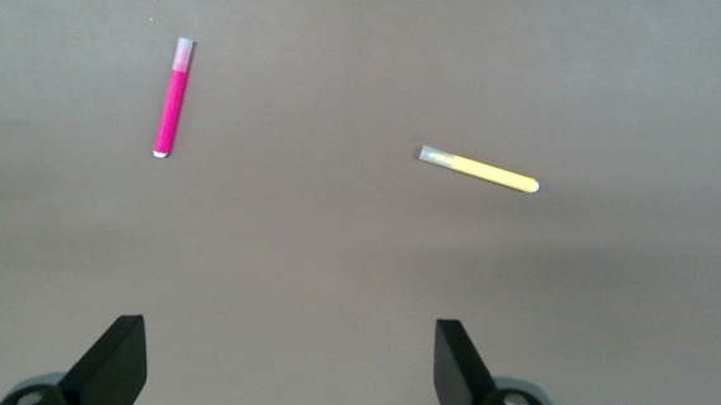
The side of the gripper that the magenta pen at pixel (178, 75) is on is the left.
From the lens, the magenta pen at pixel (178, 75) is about 21 inches away.
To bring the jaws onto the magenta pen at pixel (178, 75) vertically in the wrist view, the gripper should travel 4 inches up.
